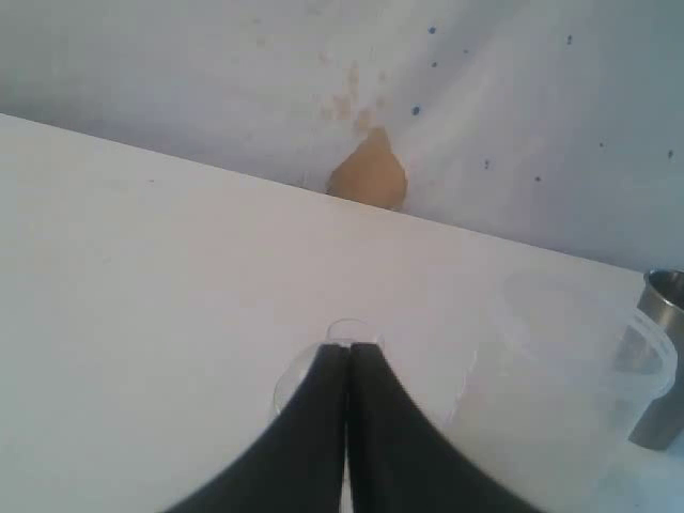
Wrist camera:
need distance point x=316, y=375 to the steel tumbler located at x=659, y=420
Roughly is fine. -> Just about 40 centimeters.
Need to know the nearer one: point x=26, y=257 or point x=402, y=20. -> point x=26, y=257
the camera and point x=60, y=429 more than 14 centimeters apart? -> yes
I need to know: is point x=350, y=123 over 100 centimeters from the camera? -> no
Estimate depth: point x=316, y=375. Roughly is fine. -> I'd estimate 10 centimeters.
